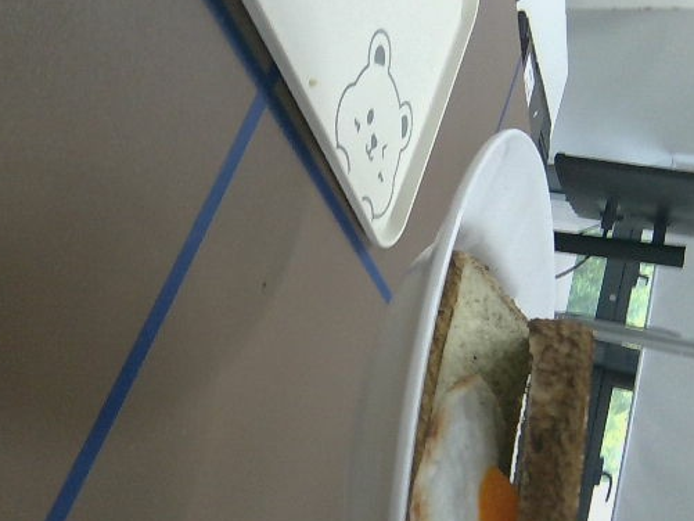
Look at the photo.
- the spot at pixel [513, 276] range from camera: 0.279 meters
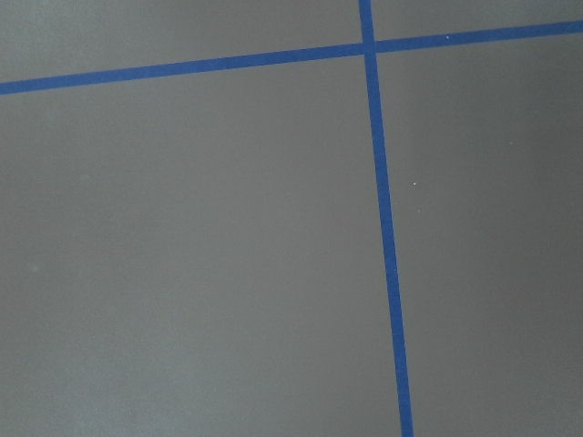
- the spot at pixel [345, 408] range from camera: 0.367 meters
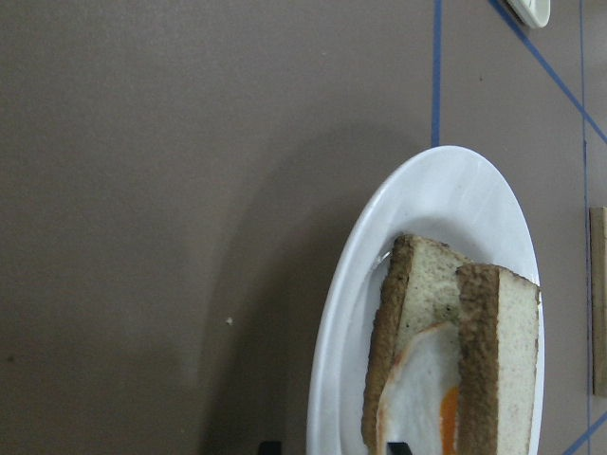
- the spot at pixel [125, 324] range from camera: 0.129 meters
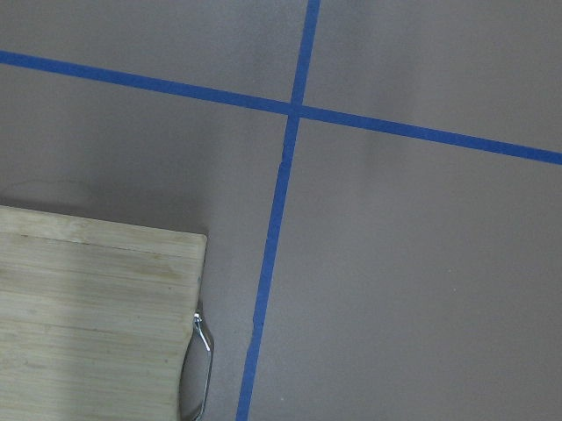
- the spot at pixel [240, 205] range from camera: 0.343 meters
